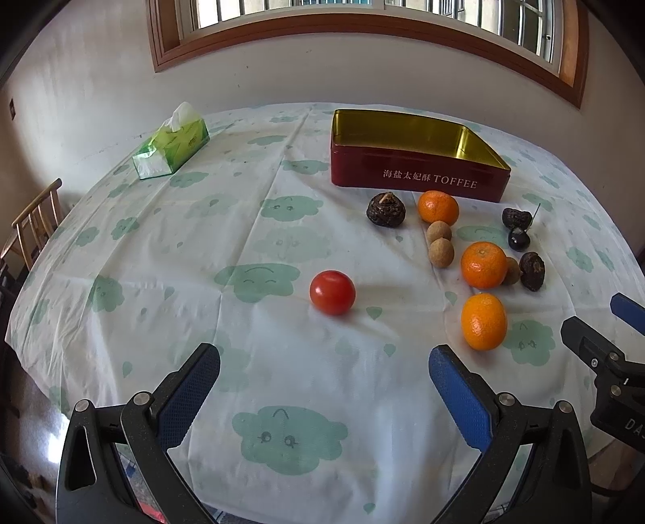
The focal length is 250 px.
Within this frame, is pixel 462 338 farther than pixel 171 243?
No

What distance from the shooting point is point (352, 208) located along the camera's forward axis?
251 millimetres

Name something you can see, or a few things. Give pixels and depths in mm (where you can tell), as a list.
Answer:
- red toffee tin [419,177]: 258 mm
- wooden chair [34,219]
- green tissue pack [172,145]: 313 mm
- red tomato [332,292]: 160 mm

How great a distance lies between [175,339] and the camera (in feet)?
0.530

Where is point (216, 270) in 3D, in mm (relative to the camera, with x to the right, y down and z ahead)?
(-94, -2, 203)

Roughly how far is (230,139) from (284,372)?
0.440m

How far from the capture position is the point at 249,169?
1.029 feet

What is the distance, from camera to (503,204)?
0.265 m

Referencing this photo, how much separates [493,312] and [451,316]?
3.6 centimetres

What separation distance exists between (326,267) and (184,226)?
171mm

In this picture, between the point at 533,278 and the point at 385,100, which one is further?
the point at 385,100

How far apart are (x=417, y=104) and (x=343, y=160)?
1.888 feet

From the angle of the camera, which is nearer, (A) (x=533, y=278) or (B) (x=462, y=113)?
(A) (x=533, y=278)

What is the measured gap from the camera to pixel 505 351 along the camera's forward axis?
0.147 meters

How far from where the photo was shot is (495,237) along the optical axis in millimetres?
224

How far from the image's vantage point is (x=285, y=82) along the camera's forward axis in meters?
0.587

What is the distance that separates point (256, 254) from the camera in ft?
0.700

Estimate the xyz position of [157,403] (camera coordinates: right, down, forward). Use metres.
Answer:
(-0.056, 0.044, 0.061)
